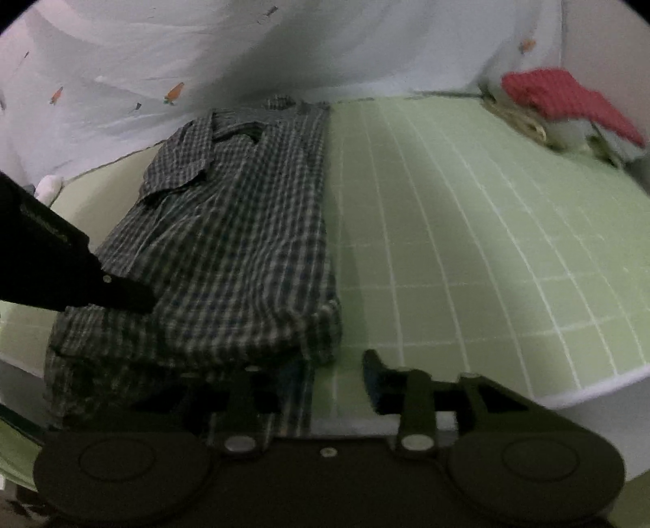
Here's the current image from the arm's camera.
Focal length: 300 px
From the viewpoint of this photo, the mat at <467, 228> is 25 centimetres away.
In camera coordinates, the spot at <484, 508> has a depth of 4 centimetres.
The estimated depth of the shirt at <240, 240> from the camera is 26 centimetres.
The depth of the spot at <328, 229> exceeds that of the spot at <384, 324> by 8 centimetres.
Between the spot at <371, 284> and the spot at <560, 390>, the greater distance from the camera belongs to the spot at <371, 284>.
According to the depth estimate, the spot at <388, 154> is 37 centimetres from the camera.
